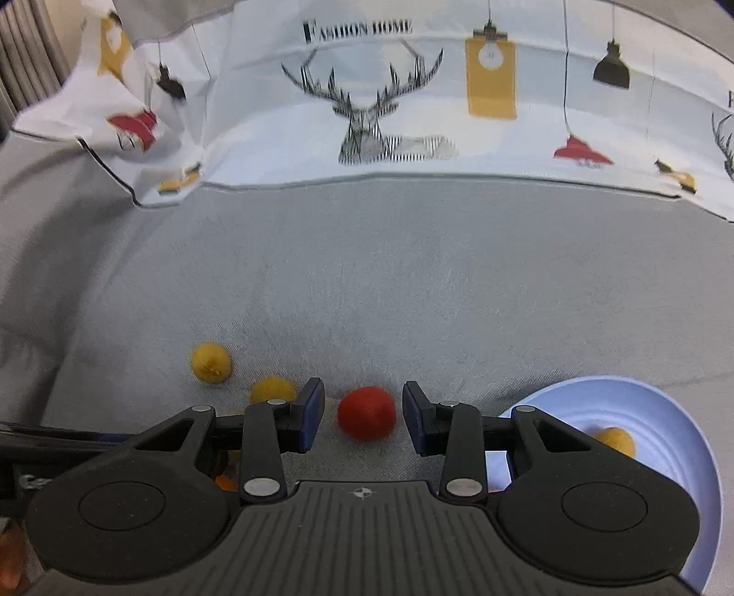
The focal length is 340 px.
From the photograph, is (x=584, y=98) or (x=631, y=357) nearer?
(x=631, y=357)

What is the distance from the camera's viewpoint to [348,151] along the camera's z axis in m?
0.336

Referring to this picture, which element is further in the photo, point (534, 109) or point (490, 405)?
point (534, 109)

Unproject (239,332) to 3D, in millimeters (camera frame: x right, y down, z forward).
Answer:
(-86, 17, 225)

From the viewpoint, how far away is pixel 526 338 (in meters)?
0.199

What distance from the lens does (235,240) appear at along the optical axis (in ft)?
0.904

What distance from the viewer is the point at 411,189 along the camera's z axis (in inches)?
11.28

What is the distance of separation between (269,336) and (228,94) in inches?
13.46

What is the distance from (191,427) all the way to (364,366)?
5.28 inches

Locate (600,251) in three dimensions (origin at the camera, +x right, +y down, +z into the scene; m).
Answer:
(0.191, -0.045, 0.226)

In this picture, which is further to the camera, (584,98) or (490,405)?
(584,98)

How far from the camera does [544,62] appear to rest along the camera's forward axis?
28.5cm

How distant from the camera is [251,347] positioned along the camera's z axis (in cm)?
21.8

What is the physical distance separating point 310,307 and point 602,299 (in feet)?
0.689

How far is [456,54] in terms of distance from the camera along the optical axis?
0.306 m

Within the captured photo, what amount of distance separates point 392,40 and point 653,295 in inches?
14.60

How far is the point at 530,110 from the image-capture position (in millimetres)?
328

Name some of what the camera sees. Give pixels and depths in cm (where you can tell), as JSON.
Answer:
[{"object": "red fruit", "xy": [367, 414], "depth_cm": 16.9}, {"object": "pale blue plate", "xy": [642, 412], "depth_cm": 14.4}, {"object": "yellow fruit", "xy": [615, 440]}]
